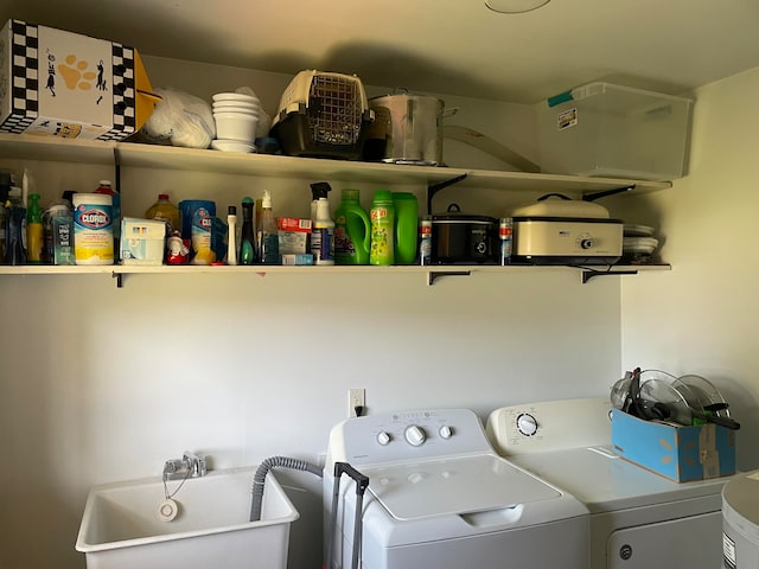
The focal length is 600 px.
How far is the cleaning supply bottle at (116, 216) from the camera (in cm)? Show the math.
Edge pixels: (98, 184), (119, 260)
Real size ≈ 22.1 cm
Apparent size = √((119 - 98)² + (260 - 184)²) = 79 px
Depth = focal length · real size / apparent size = 600 · 22.1 / 79 = 167.8 cm
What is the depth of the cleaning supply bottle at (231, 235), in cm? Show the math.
Edge pixels: (232, 205), (231, 265)
Real size ≈ 17.3 cm
Apparent size = √((232 - 231)² + (265 - 205)²) = 60 px
Depth = focal length · real size / apparent size = 600 · 17.3 / 60 = 173.0 cm
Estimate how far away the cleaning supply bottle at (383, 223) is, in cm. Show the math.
Edge pixels: (382, 190), (381, 265)
Real size ≈ 24.2 cm
Apparent size = √((382 - 381)² + (265 - 190)²) = 75 px
Depth = focal length · real size / apparent size = 600 · 24.2 / 75 = 193.6 cm
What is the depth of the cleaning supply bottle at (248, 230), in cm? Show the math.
Edge pixels: (247, 196), (247, 265)
Real size ≈ 20.3 cm
Apparent size = 265 - 196 = 69 px
Depth = focal length · real size / apparent size = 600 · 20.3 / 69 = 176.5 cm
